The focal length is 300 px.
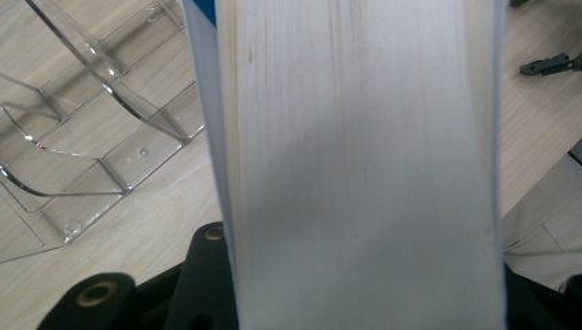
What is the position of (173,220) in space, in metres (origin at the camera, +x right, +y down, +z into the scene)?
(-0.121, 0.057, 0.306)

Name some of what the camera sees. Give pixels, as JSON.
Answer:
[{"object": "clear plastic rack", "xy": [88, 138]}]

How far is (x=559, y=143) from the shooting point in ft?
1.11

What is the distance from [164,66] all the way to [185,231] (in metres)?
0.17

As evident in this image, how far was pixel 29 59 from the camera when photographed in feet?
1.01

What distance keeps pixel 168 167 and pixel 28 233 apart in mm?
150

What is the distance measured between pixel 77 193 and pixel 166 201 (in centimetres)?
9.0

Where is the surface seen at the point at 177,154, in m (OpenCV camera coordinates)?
(-0.119, -0.011, 0.310)

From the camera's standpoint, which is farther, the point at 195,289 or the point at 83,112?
the point at 83,112

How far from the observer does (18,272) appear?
291 mm

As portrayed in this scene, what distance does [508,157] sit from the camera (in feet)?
1.09

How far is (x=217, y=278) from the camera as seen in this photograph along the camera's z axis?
0.07 m

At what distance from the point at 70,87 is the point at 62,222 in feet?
0.45

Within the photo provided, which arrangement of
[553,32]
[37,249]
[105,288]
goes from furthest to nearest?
[553,32] → [37,249] → [105,288]

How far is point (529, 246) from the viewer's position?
40.2 cm

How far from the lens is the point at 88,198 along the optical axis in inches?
11.84

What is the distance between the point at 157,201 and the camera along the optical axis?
306 millimetres

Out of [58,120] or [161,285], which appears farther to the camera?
[58,120]
